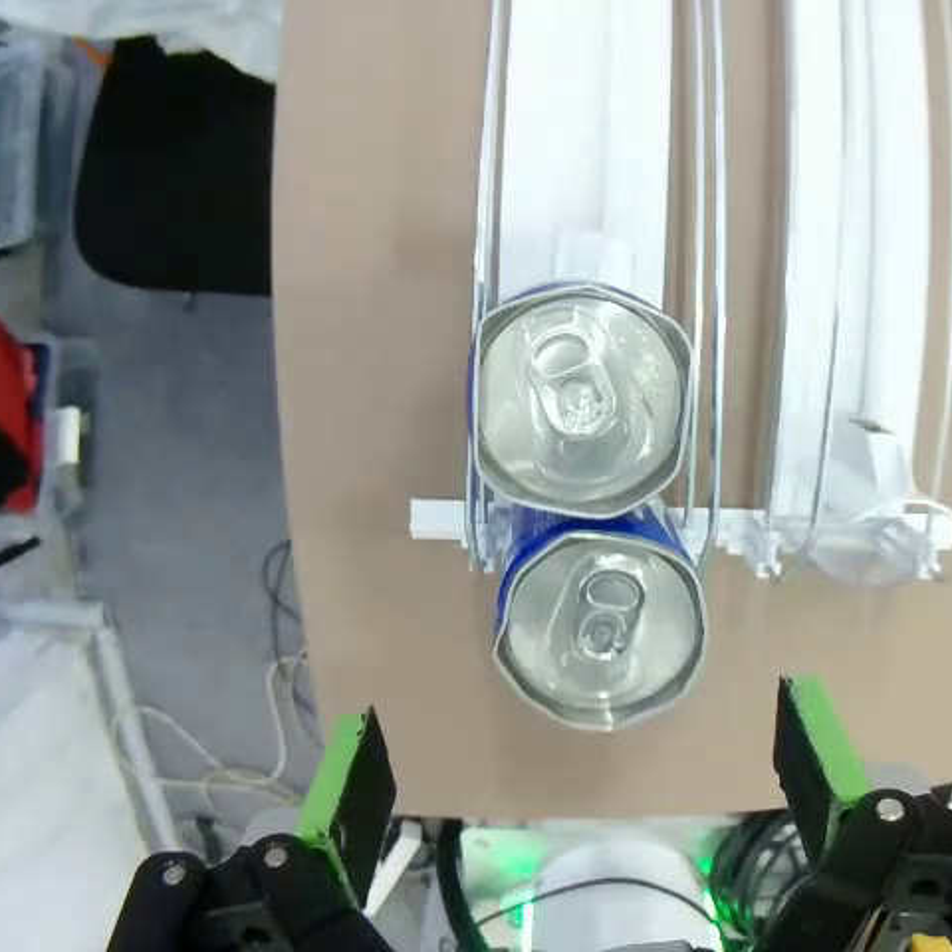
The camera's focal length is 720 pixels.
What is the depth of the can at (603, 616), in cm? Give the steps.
True span: about 4.9 cm
Edge pixels: (496, 623), (704, 611)
Span in the image = sqrt((704 - 496)^2 + (623 - 611)^2) = 208 px
Distance = focal length * true span / span in the image = 720 * 4.9 / 208 = 17.0 cm
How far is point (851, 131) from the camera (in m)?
0.255
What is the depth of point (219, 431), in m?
1.192
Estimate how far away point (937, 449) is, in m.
0.296
